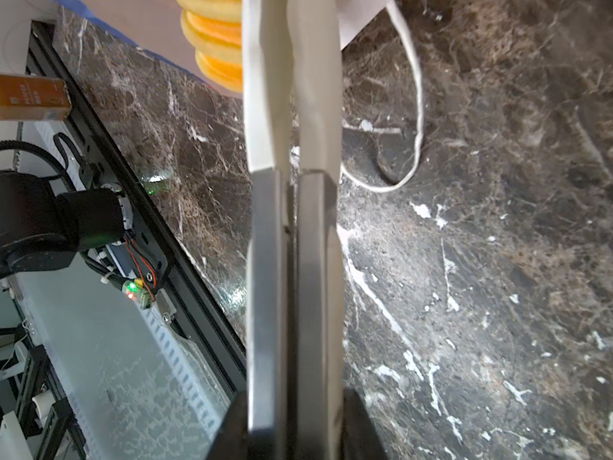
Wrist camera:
How far does the spot at [20, 52] lie from the point of view of this shot in centimetres? Digits only.
50.8

i need the depth for the spot at [51, 310]
Report lengths in centimetres. Digits only.
64.0

Which has more distance from the camera: the spot at [561, 450] or the spot at [329, 304]?
spot at [561, 450]

What is the depth value of the spot at [263, 165] in centimetres? Digits only.
8.0

